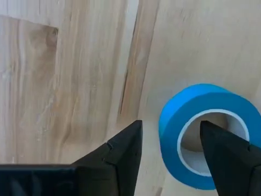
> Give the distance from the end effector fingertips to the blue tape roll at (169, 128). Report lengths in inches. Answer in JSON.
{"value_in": 0.4}
